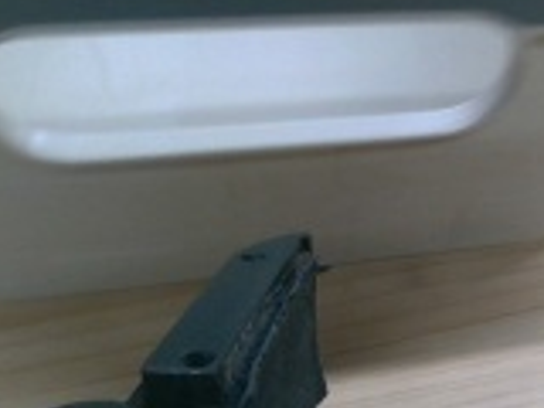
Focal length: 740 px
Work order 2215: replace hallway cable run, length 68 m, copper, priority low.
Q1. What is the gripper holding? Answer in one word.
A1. Nothing

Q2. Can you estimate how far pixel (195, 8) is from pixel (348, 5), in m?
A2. Approximately 0.021 m.

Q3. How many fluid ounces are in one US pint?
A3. There are 16 US fluid ounces in one US pint.

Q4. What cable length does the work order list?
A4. The work order lists a cable length of 68 m.

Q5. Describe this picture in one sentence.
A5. A dark gripper finger points up over a light wood-grain surface, facing a pale upright surface with a long, rounded white shape in it.

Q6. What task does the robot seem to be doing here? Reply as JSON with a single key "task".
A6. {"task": "unclear"}

